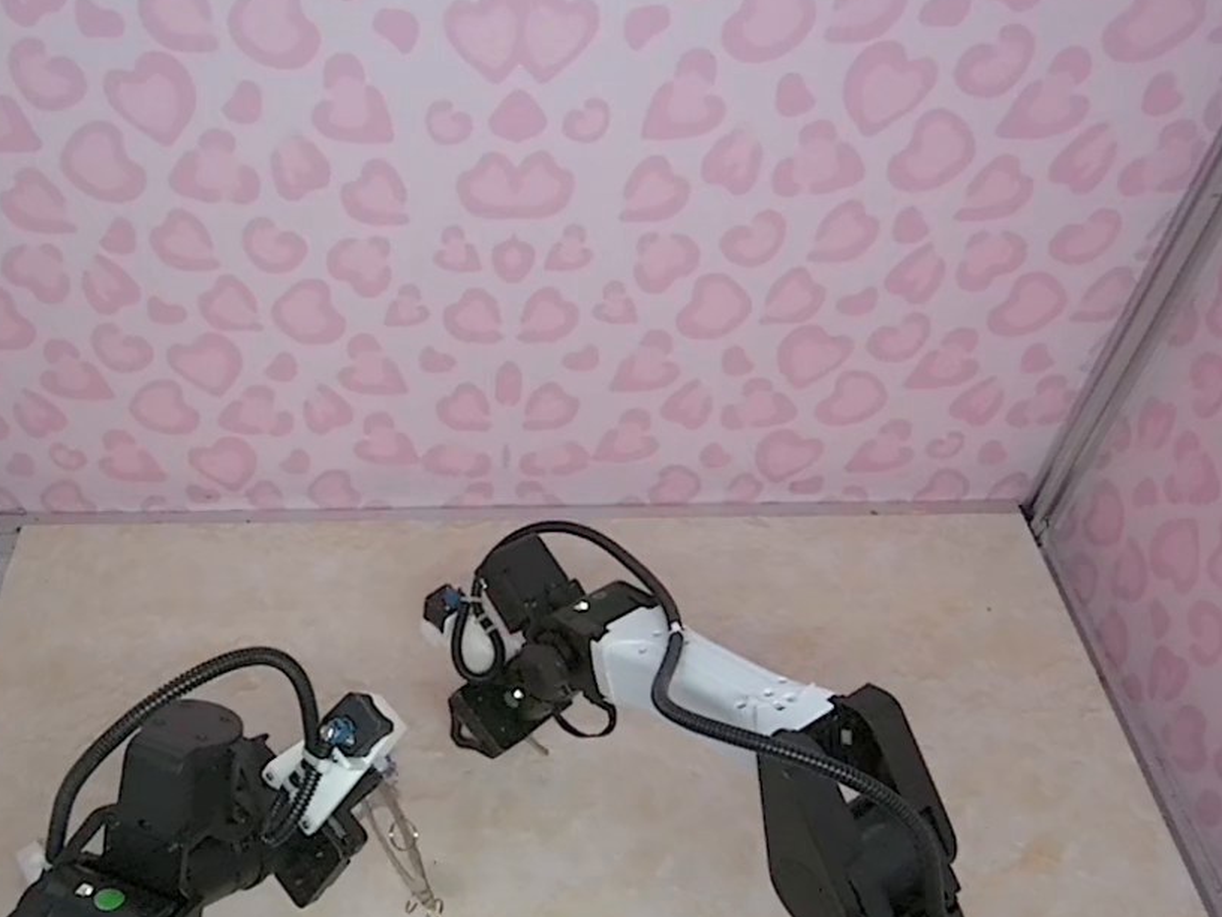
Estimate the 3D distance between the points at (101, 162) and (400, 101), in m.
0.262
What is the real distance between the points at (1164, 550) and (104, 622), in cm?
105.4
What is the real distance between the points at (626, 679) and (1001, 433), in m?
0.679
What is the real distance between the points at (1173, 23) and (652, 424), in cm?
53.7
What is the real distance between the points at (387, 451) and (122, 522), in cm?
30.9
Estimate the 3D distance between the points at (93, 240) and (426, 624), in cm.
46.1
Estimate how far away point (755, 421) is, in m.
1.186
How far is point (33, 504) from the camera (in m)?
1.265
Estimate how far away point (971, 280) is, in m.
1.057
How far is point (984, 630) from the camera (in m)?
1.138
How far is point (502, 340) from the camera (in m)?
1.104
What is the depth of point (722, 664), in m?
0.720
